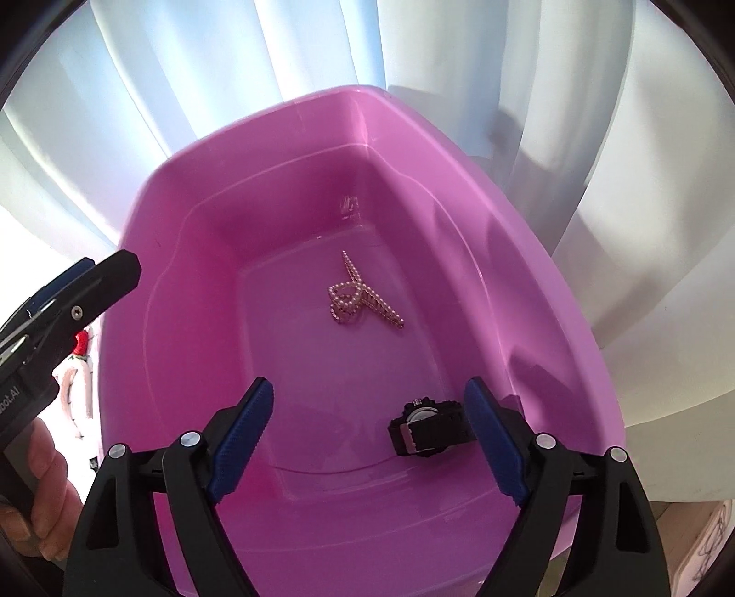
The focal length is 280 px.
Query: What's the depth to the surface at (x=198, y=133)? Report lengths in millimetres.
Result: 230
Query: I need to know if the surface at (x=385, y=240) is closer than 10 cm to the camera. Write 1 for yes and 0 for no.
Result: 0
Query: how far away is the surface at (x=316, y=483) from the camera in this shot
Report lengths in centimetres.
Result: 23.1
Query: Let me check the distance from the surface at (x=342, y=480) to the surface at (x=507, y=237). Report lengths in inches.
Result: 9.5
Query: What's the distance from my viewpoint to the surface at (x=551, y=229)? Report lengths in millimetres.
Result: 201
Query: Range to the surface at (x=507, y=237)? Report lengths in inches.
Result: 4.4
